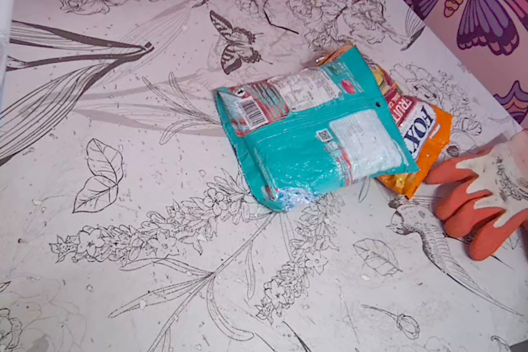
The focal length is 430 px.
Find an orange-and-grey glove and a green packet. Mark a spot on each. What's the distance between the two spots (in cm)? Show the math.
Orange-and-grey glove: pixel (499, 198), depth ≈ 45.4 cm
Green packet: pixel (312, 134), depth ≈ 38.9 cm
Gap across the image ≈ 22.3 cm
Depth gap = 45.4 − 38.9 = 6.5 cm
Straight-line distance = √(gap across the image² + depth gap²) = √(22.3² + 6.5²) = 23.2 cm
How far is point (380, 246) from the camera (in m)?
0.394
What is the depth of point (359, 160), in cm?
38.6
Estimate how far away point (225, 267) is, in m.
0.330
